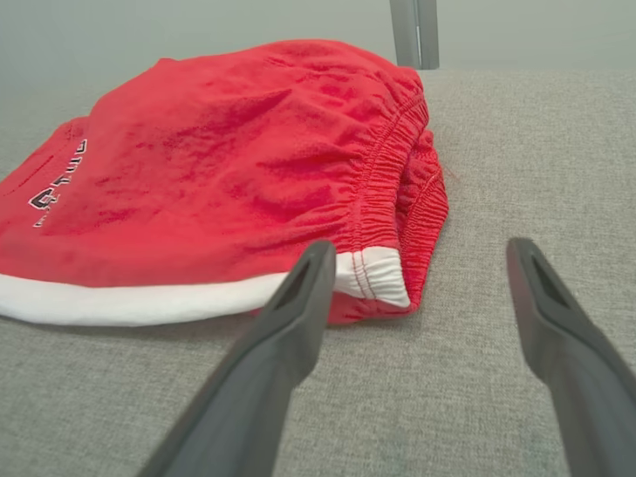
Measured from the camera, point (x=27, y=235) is 271 mm away.
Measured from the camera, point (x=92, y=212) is 263 mm away.
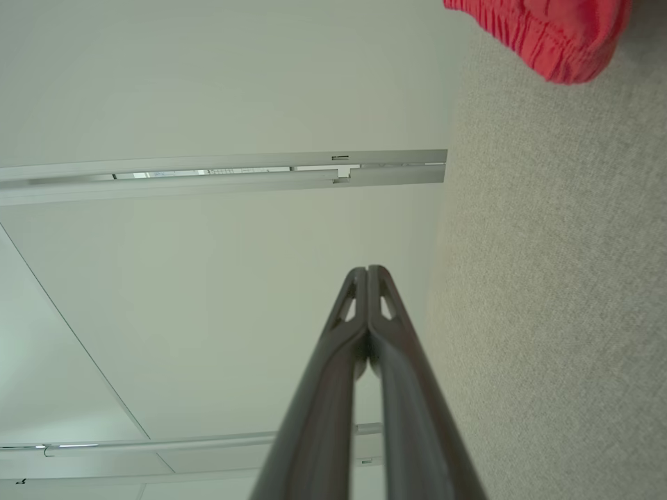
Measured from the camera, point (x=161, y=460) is 1283 mm away.
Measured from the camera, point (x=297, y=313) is 894 mm away.
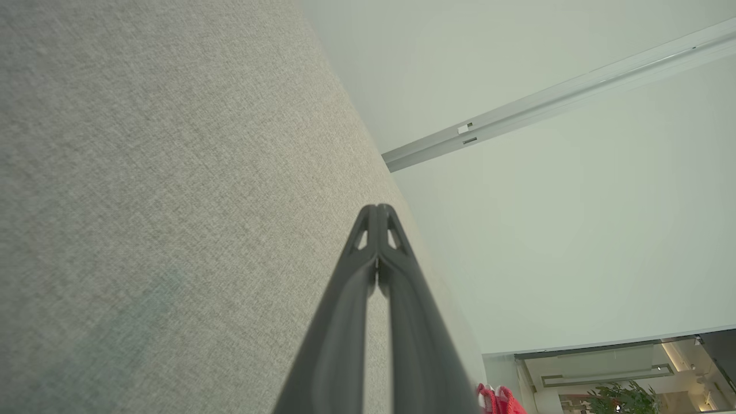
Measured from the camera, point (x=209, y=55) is 173 mm away.
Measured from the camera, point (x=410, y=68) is 615 mm away.
